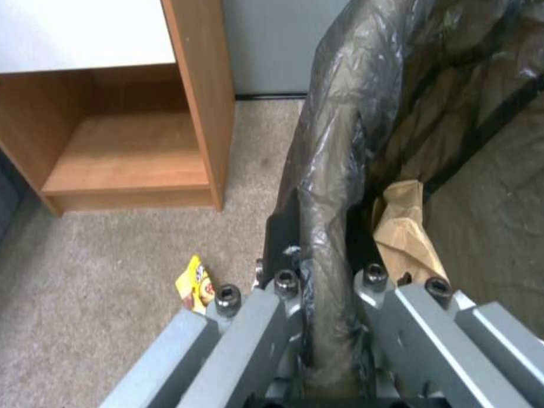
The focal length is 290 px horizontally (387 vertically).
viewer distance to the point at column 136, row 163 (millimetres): 647
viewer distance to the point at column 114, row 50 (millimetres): 430
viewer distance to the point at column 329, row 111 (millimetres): 115
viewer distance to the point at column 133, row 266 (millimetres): 594
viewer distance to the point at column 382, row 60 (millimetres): 121
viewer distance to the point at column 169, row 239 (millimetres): 623
